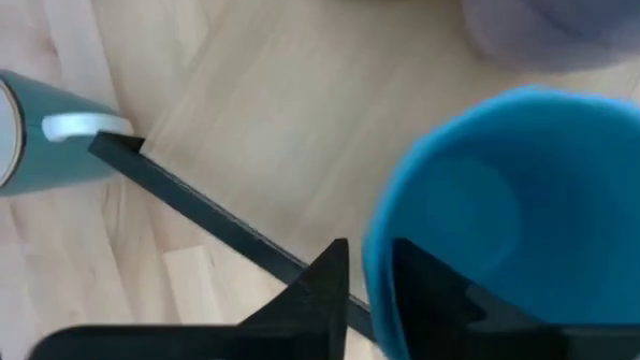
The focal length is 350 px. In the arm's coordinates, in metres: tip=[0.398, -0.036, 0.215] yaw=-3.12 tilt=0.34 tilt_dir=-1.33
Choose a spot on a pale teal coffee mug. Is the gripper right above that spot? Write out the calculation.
Pale teal coffee mug: at (54, 120)
Going straight down, the gripper lands at: (375, 251)
Gap right in the image ≈ -0.216 m
Gap up in the image ≈ 0.064 m
Image right, in the arm's axes = (cos(yaw), sin(yaw)) = (cos(-3.12), sin(-3.12)) = (-1.000, -0.022)
Image up, in the arm's axes = (-sin(yaw), cos(yaw)) = (0.022, -1.000)
Move = gap right * image right + gap up * image up = -0.216 * (-1.000, -0.022) + 0.064 * (0.022, -1.000) = (0.217, -0.059) m
Goal = tip + move = (0.398, -0.036) + (0.217, -0.059) = (0.615, -0.095) m
Distance to move = sqrt(0.217^2 + (-0.059)^2) = 0.225 m
Lined up (within 0.02 m)? 0.225 >= 0.02, so no
